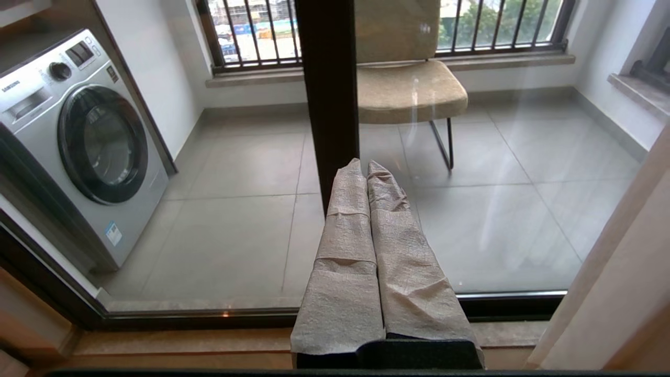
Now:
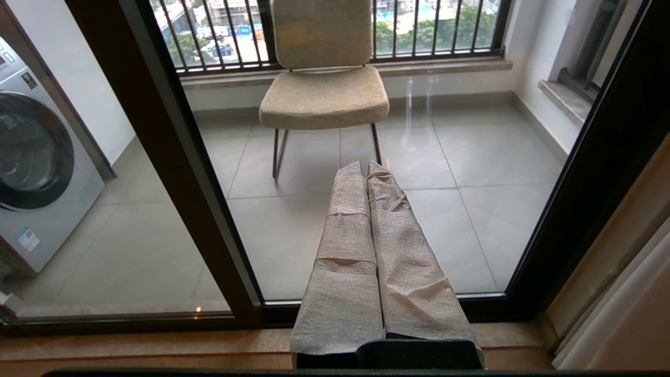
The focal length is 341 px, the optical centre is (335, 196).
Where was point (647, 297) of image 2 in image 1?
out of view
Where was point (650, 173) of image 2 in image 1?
out of view
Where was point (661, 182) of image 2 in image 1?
out of view
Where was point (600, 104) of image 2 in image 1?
out of view
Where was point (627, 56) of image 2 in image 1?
out of view
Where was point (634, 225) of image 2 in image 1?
out of view
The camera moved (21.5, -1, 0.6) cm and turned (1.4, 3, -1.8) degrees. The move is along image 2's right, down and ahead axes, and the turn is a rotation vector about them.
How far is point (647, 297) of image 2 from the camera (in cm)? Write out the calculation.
Same point in image 1: out of view, so can't triangulate
Depth by eye ≈ 62.0 cm
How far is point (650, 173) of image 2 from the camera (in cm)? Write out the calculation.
Same point in image 1: out of view, so can't triangulate
Depth by eye ≈ 56.7 cm
